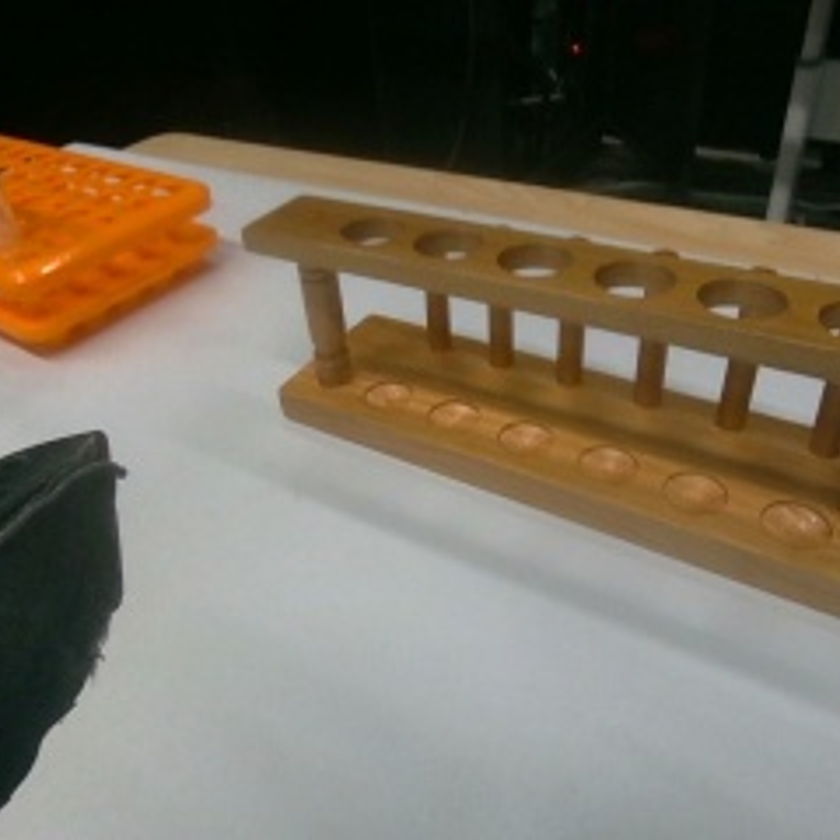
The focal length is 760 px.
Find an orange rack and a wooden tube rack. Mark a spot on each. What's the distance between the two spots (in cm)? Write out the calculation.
Orange rack: at (113, 239), depth ≈ 37.4 cm
Wooden tube rack: at (726, 484), depth ≈ 24.5 cm
Difference across the image ≈ 27.1 cm
Depth difference = 37.4 - 24.5 = 12.9 cm
Straight-line distance = √(difference across the image² + depth difference²) = √(27.1² + 12.9²) = 30.0 cm
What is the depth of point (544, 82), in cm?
188.1
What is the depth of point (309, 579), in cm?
24.9
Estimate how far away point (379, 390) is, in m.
0.30
